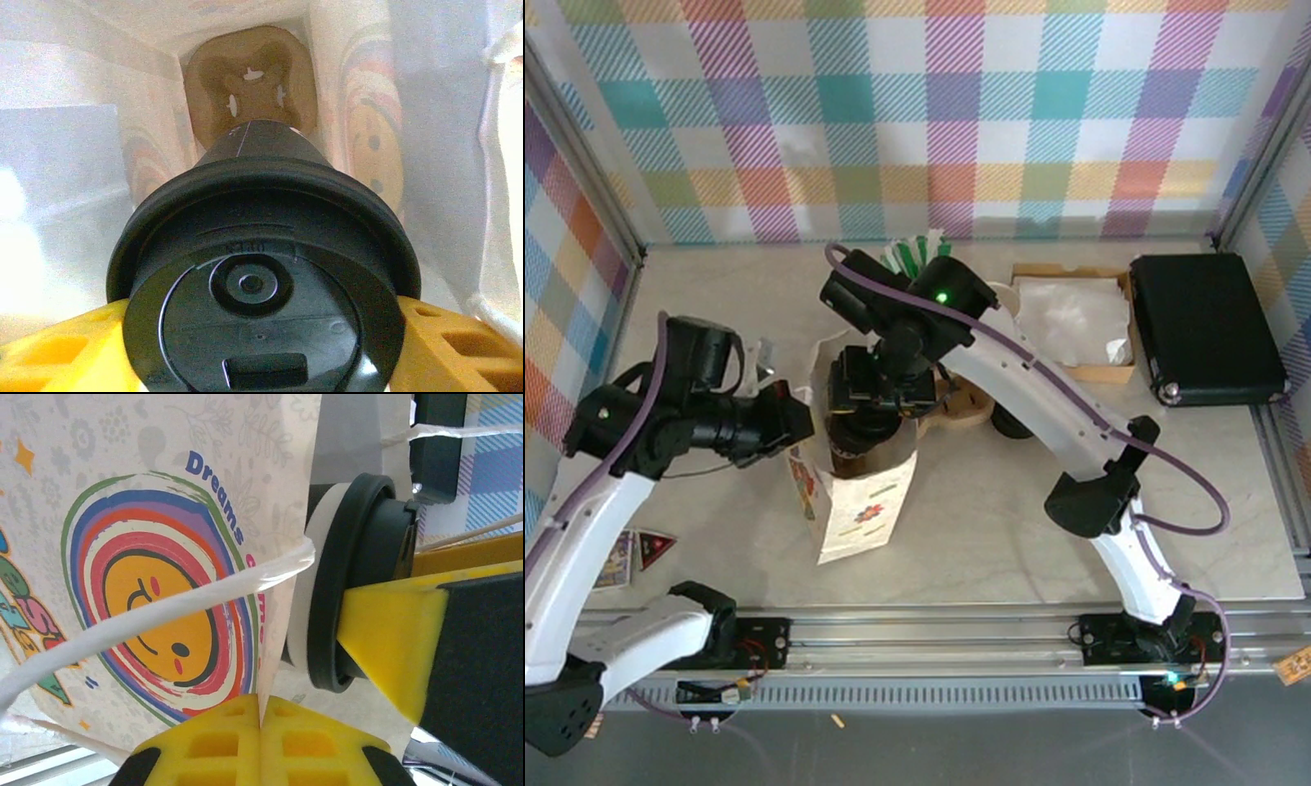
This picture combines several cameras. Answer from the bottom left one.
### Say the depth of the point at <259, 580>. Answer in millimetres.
about 71mm

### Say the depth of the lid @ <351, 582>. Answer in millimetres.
about 100mm

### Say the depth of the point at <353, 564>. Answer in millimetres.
about 100mm

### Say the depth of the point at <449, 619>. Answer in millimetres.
about 68mm

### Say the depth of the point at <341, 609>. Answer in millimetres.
about 101mm

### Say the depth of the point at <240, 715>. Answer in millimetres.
about 78mm

